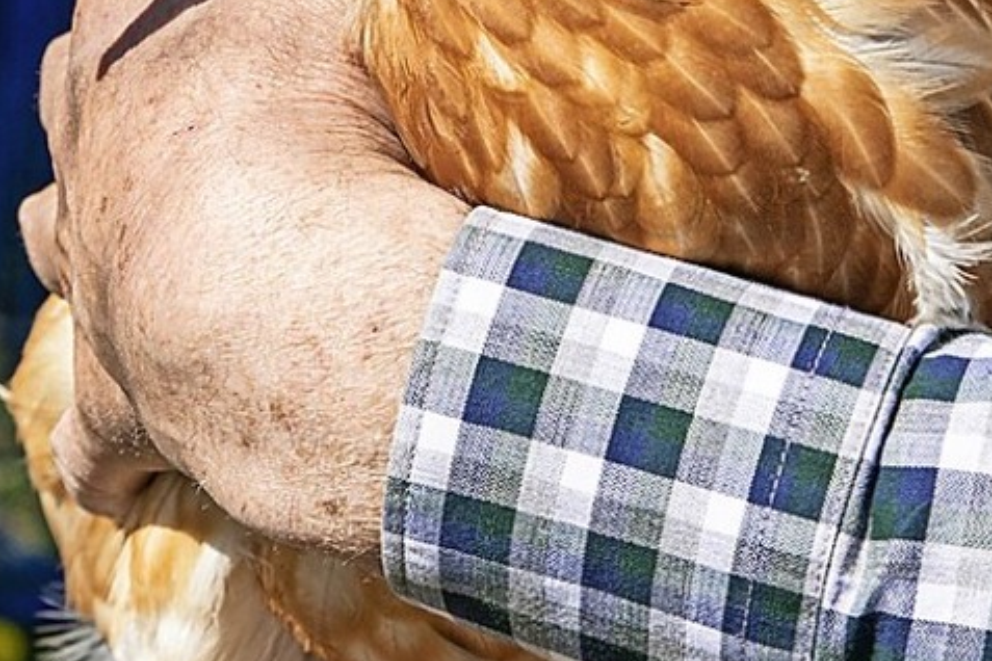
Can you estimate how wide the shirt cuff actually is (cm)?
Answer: 8.2 cm
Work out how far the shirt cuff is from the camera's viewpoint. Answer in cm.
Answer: 64.7 cm
